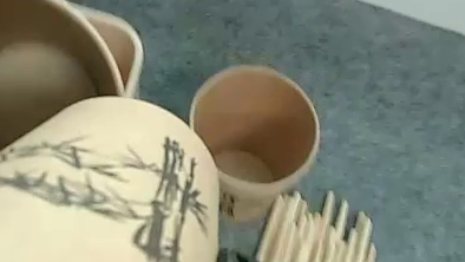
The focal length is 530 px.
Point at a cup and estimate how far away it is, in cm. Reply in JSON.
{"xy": [255, 118], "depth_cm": 34.4}
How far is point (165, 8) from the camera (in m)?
0.427
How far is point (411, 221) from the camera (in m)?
0.381
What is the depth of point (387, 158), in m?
0.399
